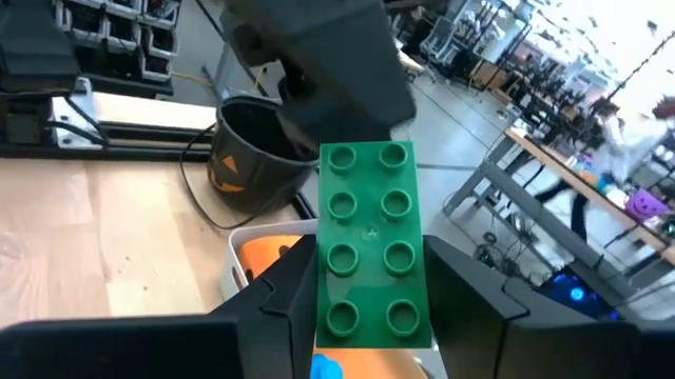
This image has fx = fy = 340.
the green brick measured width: 3.0 centimeters
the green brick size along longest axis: 6.0 centimeters
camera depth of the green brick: 9.2 centimeters
